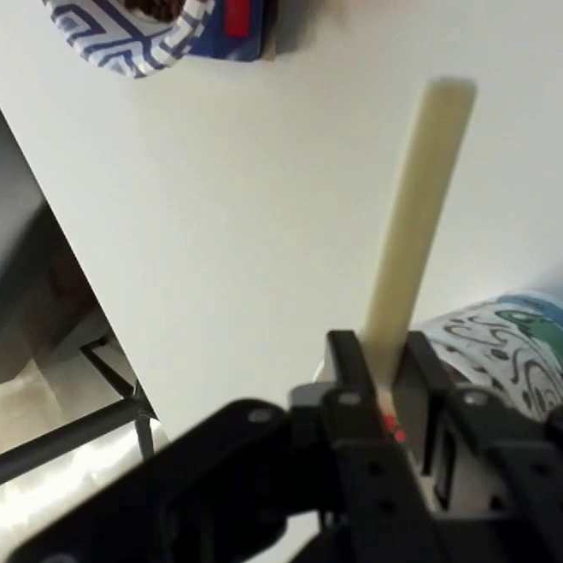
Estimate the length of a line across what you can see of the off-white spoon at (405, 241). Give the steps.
Actual span ≈ 1.1 cm
Endpoints: (384, 235), (430, 248)
Span in the image = sqrt((430 - 384)^2 + (248 - 235)^2) = 48 px
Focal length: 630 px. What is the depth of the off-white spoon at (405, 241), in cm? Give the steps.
Distance = focal length * actual span / span in the image = 630 * 1.1 / 48 = 14.4 cm
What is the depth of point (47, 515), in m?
2.666
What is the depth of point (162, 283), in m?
0.498
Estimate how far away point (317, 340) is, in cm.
40.6
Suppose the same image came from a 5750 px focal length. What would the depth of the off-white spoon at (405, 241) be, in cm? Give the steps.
Distance = focal length * actual span / span in the image = 5750 * 1.1 / 48 = 131.8 cm
